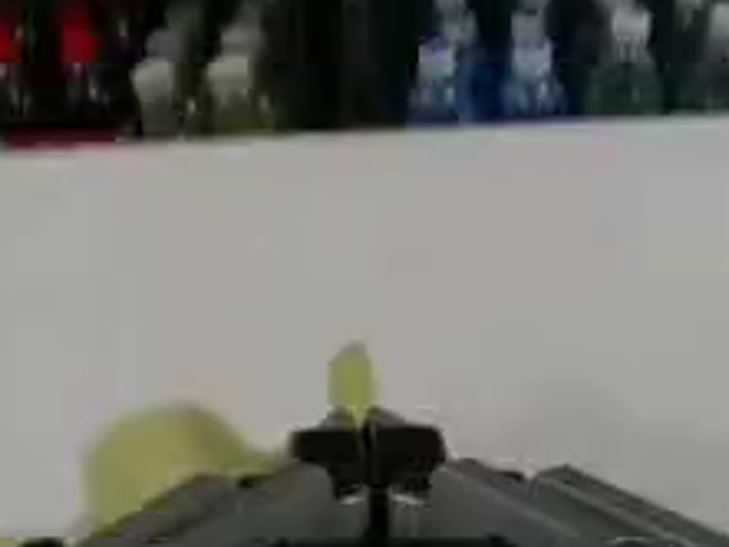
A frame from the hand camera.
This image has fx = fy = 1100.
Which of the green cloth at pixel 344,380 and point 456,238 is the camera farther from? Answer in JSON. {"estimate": "point 456,238"}
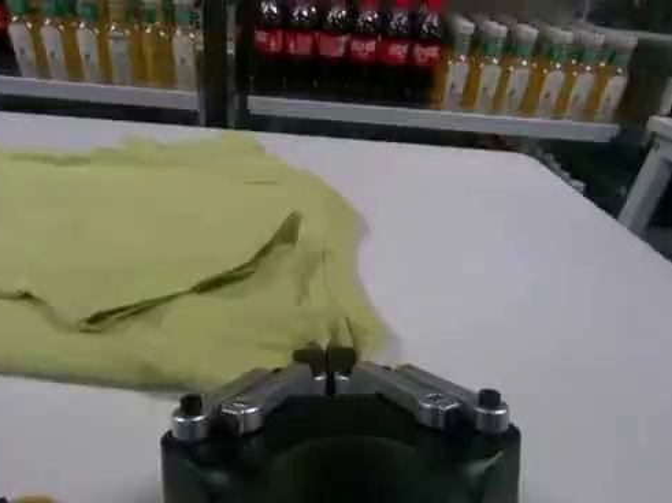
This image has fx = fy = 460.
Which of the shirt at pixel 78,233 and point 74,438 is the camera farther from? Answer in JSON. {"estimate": "shirt at pixel 78,233"}
